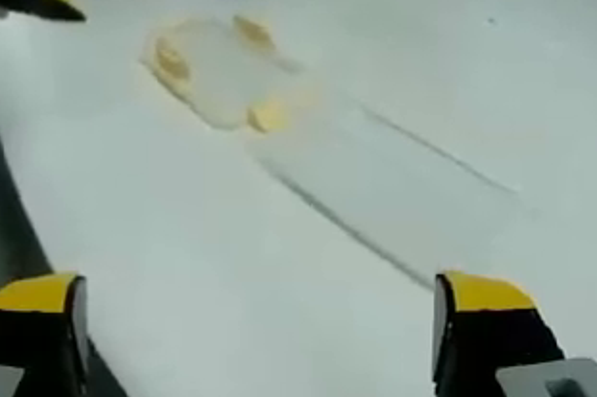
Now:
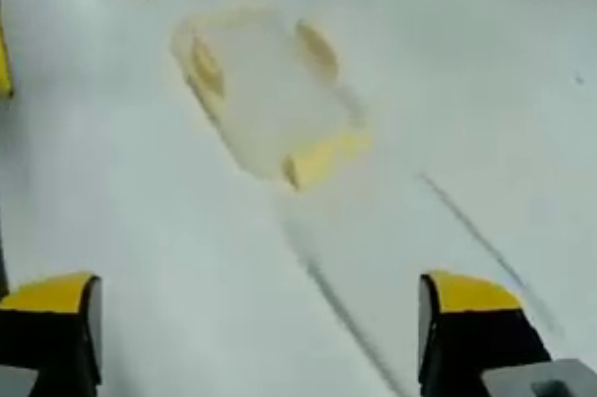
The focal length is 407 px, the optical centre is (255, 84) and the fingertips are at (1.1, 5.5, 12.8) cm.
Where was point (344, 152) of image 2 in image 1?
[297, 102]
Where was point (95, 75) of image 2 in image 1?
[71, 90]
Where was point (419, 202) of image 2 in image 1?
[370, 128]
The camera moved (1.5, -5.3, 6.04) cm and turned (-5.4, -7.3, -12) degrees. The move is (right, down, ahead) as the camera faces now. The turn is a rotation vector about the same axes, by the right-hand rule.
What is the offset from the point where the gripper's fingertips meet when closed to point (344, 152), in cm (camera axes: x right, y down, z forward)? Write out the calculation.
Match in image 1: (297, 102)
Lens distortion: small
With the camera's turn undone = (297, 102) rotated by (5.4, 7.3, 12) degrees = (349, 78)
Shift in y = 78 - 152 = -74 px
Pixels from centre = 78 - 84 = -6 px
Depth = (focal length × move down - pixels from centre × move ahead) / shift = (407 × (-5.3) - (-6) × 6.04) / (-74) = (-2157.1 - (-36.24)) / (-74) = -2120.86 / (-74) = 28.7 cm
Right of the camera ≈ 6.4 cm
Down from the camera ≈ 4.9 cm
From the fingertips = (right, down, depth) - fingertips = (6.4, 4.9, 28.7) - (1.1, 5.5, 12.8) = (5.3, -0.6, 15.9) cm
Would the fingertips close on that exact spot? no
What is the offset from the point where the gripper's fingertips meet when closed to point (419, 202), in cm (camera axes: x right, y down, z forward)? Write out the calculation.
Match in image 1: (370, 128)
Lens distortion: too large to triangulate
Depth ≈ 24.7 cm
Right of the camera ≈ 10.9 cm
Down from the camera ≈ 7.8 cm
From the fingertips = (right, down, depth) - fingertips = (10.9, 7.8, 24.7) - (1.1, 5.5, 12.8) = (9.8, 2.3, 11.9) cm
Would the fingertips close on that exact spot? no
